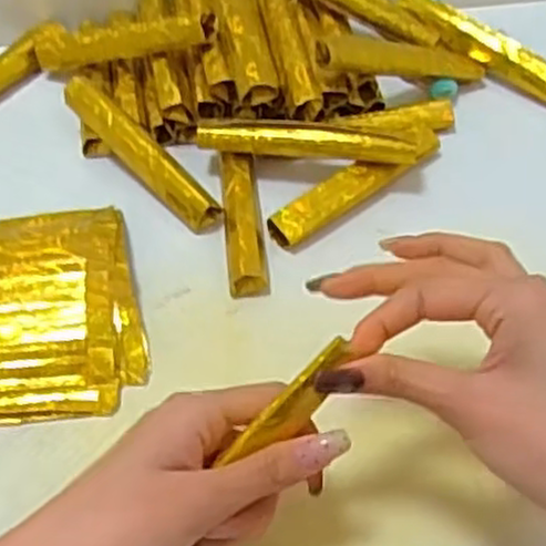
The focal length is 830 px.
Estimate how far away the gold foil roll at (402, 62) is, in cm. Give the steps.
Edges: (322, 49), (483, 69)
Physical span ~ 10.6 cm
Span in the image = sqrt((483 - 322)**2 + (69 - 49)**2) = 162 px
Depth = focal length * physical span / span in the image = 830 * 10.6 / 162 = 54.3 cm
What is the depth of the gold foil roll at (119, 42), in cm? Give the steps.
Edges: (34, 54), (205, 36)
Physical span ~ 11.4 cm
Span in the image = sqrt((205 - 34)**2 + (54 - 36)**2) = 172 px
Depth = focal length * physical span / span in the image = 830 * 11.4 / 172 = 55.0 cm
